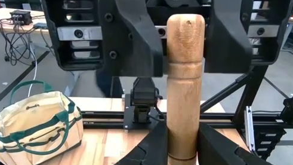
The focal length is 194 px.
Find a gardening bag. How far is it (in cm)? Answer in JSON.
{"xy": [32, 128], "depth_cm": 42.8}
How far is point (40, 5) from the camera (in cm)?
262.9
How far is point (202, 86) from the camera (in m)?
2.815
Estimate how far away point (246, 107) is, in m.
0.680
